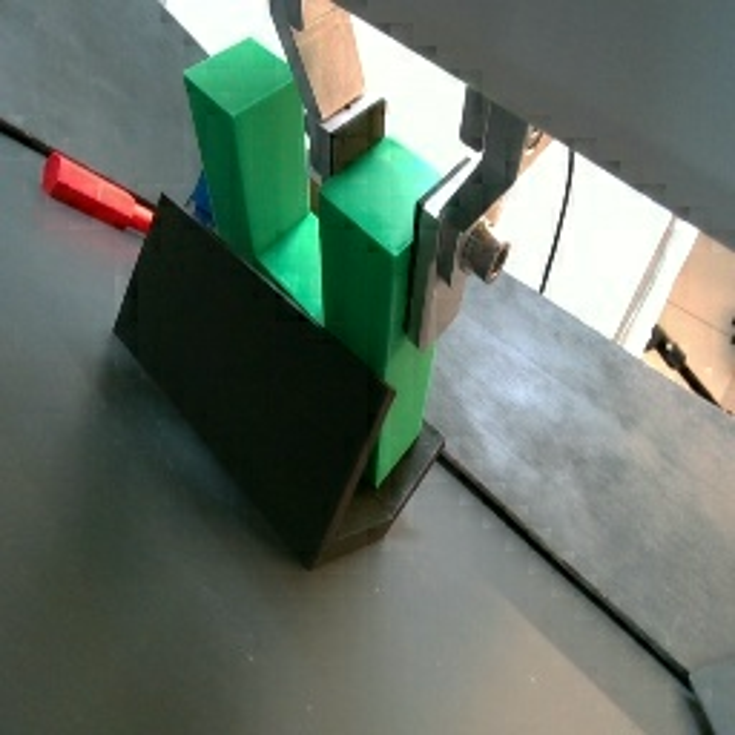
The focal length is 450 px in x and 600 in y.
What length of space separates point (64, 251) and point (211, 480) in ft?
0.511

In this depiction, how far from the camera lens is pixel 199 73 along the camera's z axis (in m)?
0.157

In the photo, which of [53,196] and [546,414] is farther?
[546,414]

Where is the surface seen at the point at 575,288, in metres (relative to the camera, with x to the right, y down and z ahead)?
(0.249, -0.071, 0.515)

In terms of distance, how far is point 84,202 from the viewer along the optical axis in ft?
1.022

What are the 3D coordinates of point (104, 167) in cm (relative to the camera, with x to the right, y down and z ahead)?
(-24.6, -14.7, 43.1)

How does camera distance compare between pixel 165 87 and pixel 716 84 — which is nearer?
pixel 716 84

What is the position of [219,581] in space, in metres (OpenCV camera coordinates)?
(-0.035, 0.039, 0.111)

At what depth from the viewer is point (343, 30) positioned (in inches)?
4.81

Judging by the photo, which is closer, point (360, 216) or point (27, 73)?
point (360, 216)

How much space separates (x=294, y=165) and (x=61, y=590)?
0.133m

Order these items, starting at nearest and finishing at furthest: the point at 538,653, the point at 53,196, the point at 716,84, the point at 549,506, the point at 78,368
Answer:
the point at 716,84 → the point at 78,368 → the point at 538,653 → the point at 53,196 → the point at 549,506

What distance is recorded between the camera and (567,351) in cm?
41.8

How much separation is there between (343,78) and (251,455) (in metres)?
0.093

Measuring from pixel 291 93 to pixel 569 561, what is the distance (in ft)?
0.952

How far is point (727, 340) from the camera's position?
4.513 metres

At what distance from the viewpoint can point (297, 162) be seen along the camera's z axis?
17.6 cm

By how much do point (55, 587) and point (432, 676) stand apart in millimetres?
99

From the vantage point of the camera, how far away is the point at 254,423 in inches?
6.01

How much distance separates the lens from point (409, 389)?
165 mm

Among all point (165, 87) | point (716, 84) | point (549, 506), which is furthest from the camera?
point (165, 87)

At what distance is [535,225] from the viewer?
1.828ft

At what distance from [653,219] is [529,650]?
427 mm
